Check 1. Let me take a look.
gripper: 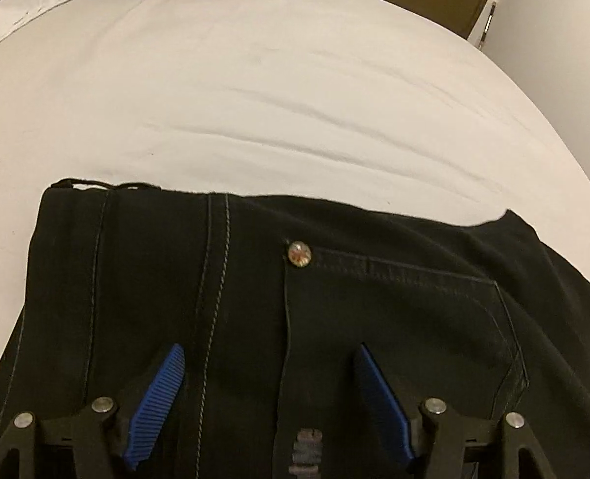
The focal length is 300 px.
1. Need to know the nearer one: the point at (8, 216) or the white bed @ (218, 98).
The point at (8, 216).
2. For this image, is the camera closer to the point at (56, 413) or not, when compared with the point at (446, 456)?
No.
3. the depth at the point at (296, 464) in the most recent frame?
3.8 inches.
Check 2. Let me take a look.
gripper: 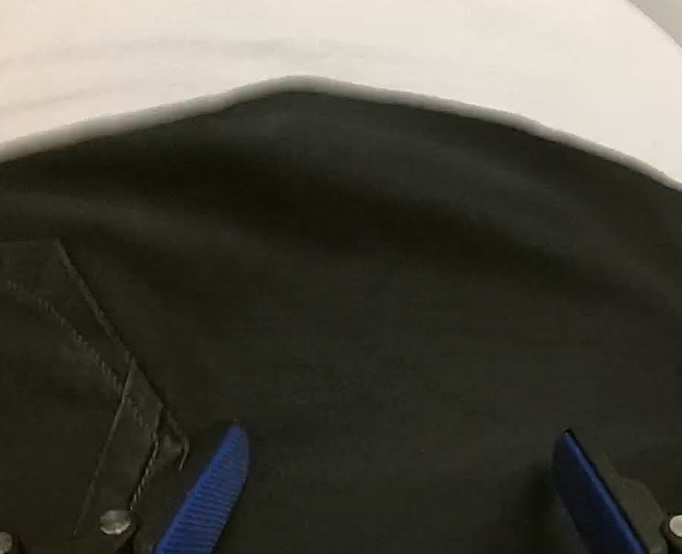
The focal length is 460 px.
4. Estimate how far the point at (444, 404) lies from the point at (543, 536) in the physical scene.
1.9 inches.
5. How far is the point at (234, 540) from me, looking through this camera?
3.9 inches.
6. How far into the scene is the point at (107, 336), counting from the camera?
4.9 inches.
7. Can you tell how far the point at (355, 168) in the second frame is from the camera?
6.0 inches.
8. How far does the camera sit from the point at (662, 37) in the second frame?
17.9 inches.
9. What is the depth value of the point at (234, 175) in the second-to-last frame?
8.1 inches.
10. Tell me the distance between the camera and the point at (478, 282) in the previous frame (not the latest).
6.3 inches.
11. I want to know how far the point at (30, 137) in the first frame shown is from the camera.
7.3 inches.
